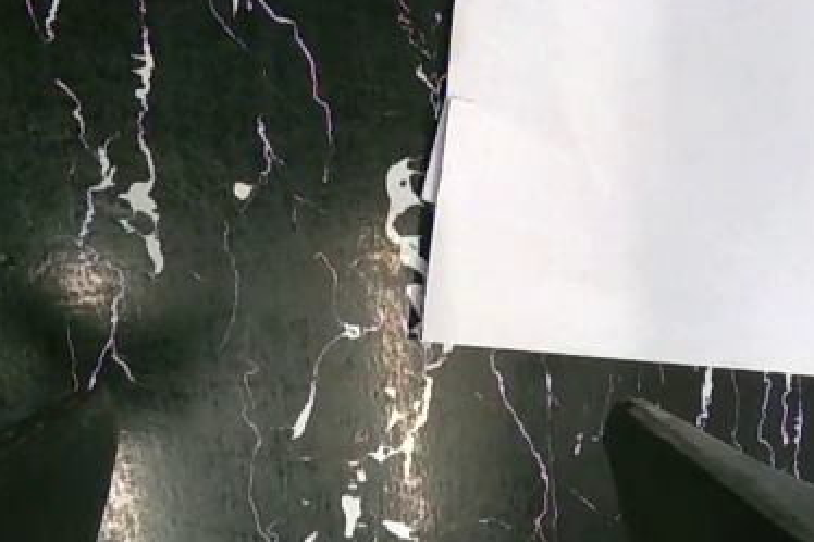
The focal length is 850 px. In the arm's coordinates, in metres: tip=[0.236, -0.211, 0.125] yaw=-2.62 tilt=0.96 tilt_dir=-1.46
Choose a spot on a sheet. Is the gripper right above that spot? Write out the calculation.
Sheet: pixel (714, 162)
Where the gripper would land: (176, 369)
Gap right in the picture ≈ 0.226 m
Gap up in the picture ≈ 0.081 m
Picture right, in the arm's axes = (cos(yaw), sin(yaw)) = (cos(-2.62), sin(-2.62)) = (-0.867, -0.498)
Picture up, in the arm's axes = (-sin(yaw), cos(yaw)) = (0.498, -0.867)
Move = gap right · picture right + gap up · picture up = 0.226 · (-0.867, -0.498) + 0.081 · (0.498, -0.867) = (-0.156, -0.183) m
New position = tip + move = (0.236, -0.211) + (-0.156, -0.183) = (0.080, -0.394) m
Length of the move = √((-0.156)² + (-0.183)²) = 0.240 m
Lined up (within 0.02 m)? 0.240 ≥ 0.02, so no
